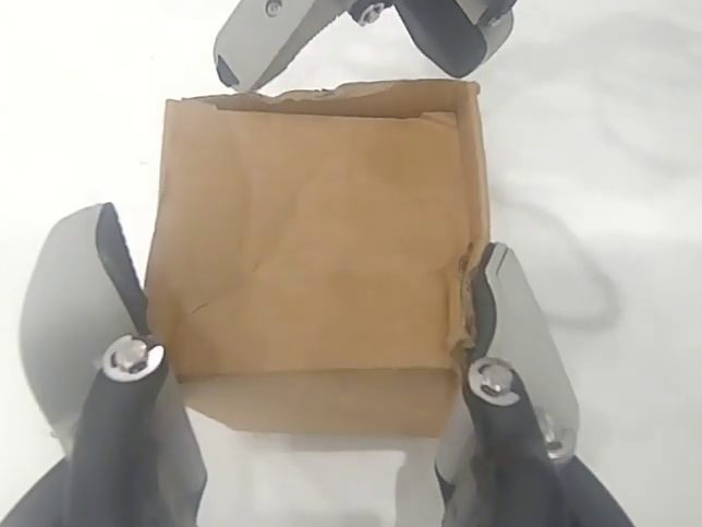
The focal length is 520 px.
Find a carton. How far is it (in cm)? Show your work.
Pixel: (319, 193)
Edge pixels: (149, 252), (478, 260)
Apparent size = sqrt((478 - 149)^2 + (260 - 252)^2) = 329 px
Actual size ≈ 8.0 cm
Depth = focal length * actual size / apparent size = 520 * 8.0 / 329 = 12.6 cm
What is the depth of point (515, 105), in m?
0.246
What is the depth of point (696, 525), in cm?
15.7
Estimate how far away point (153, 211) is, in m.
0.245
